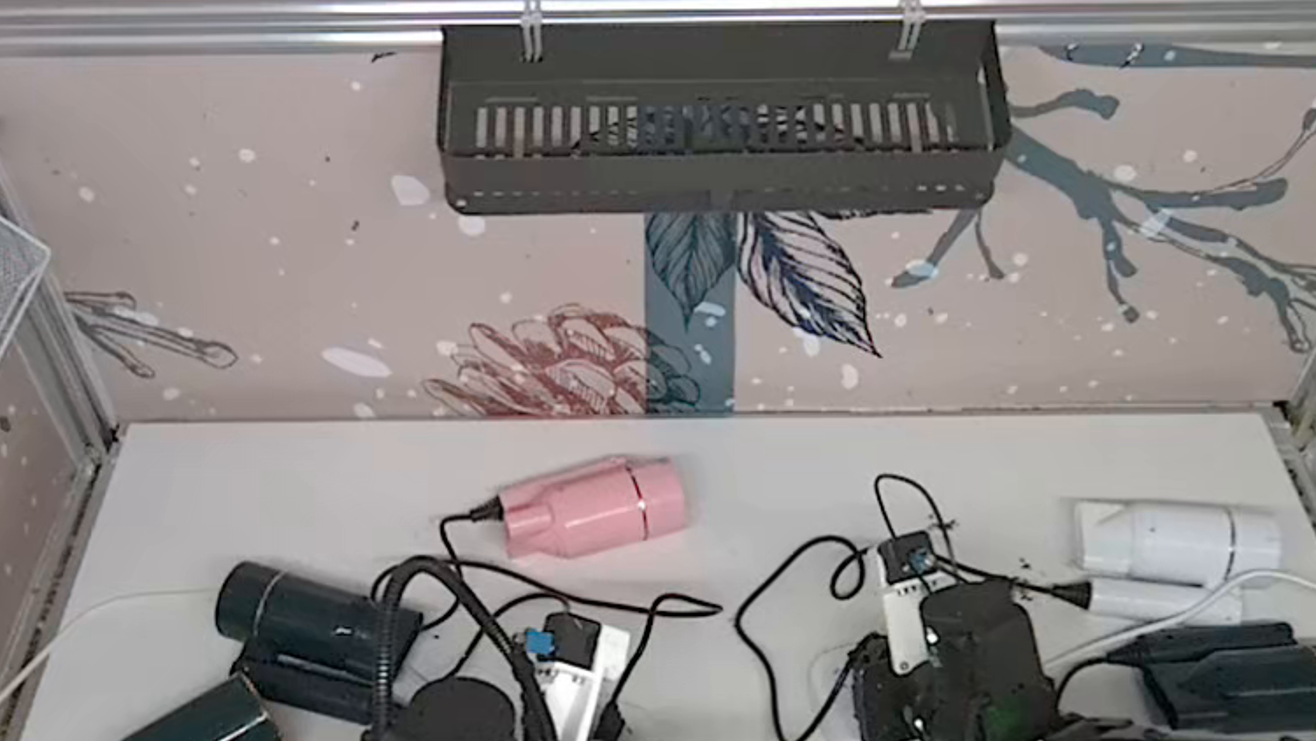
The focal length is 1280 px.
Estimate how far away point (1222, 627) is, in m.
1.047
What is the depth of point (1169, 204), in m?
1.093
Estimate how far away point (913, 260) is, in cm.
115.3
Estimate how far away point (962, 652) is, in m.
0.769
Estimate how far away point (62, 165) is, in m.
1.063
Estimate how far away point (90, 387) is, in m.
1.228
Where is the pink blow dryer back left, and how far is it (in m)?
(581, 511), 1.088 m
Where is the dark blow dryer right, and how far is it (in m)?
(1258, 680), 0.968 m
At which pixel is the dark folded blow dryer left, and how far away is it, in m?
(329, 650), 1.012 m
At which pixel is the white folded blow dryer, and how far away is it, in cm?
(1146, 559), 106.4 cm
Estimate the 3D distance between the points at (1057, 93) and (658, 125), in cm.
32.2
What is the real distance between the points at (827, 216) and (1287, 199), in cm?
38.8
